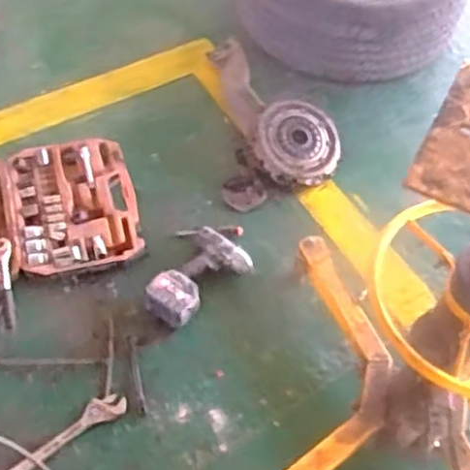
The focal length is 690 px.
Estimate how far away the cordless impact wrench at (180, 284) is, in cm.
162.3
